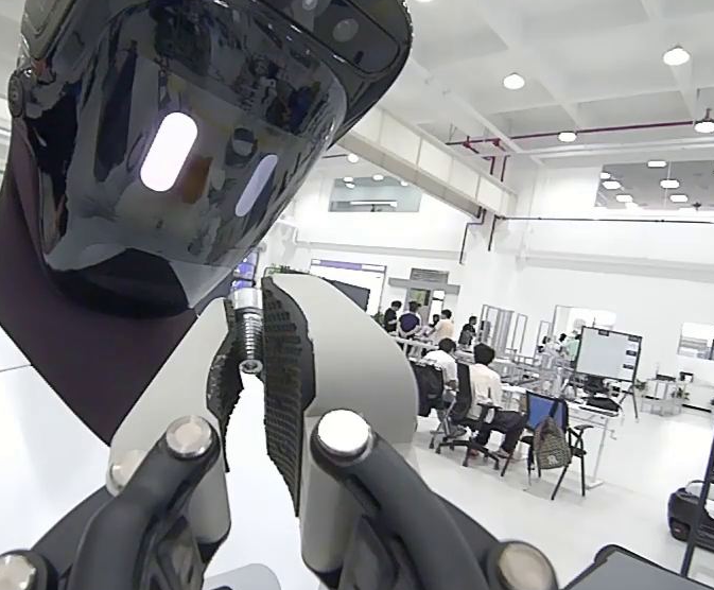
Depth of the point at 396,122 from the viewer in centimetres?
668 cm.
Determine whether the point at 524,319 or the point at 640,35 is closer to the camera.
The point at 640,35.
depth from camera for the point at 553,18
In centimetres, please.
485 cm.
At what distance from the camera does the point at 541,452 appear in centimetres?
456 cm.
